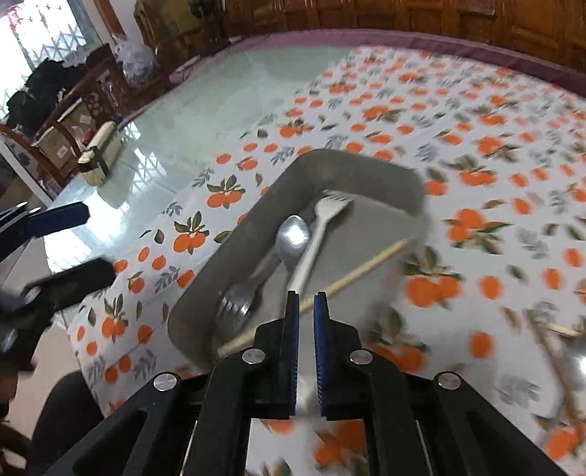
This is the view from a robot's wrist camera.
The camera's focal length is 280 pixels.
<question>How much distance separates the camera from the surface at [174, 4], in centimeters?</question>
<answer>The camera is 123.1 cm from the surface at [174, 4].</answer>
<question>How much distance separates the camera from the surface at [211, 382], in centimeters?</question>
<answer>The camera is 6.7 cm from the surface at [211, 382].</answer>
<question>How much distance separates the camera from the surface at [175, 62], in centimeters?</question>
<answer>The camera is 140.1 cm from the surface at [175, 62].</answer>
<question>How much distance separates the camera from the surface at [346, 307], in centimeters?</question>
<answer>The camera is 21.3 cm from the surface at [346, 307].</answer>
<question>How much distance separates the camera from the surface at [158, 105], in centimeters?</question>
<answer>The camera is 69.2 cm from the surface at [158, 105].</answer>
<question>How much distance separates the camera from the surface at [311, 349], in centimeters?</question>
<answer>The camera is 20.3 cm from the surface at [311, 349].</answer>
